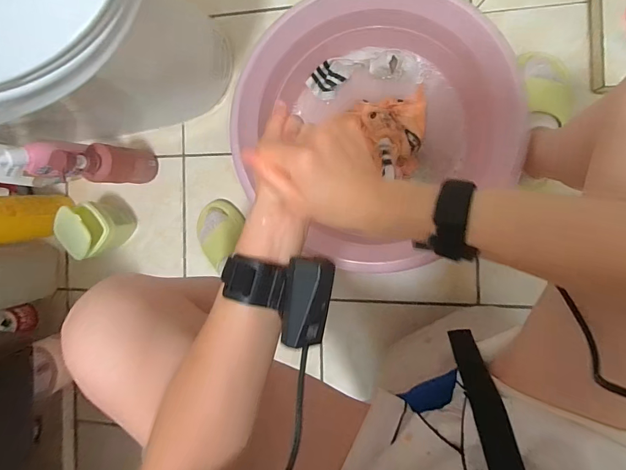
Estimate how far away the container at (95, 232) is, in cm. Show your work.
Edge pixels: (53, 237), (136, 219)
True size ≈ 18.2 cm
Size in the image = √((136 − 53)² + (237 − 219)²) = 85 px
Focal length ≈ 370 px
Distance = focal length × true size / size in the image = 370 × 18.2 / 85 = 79.2 cm
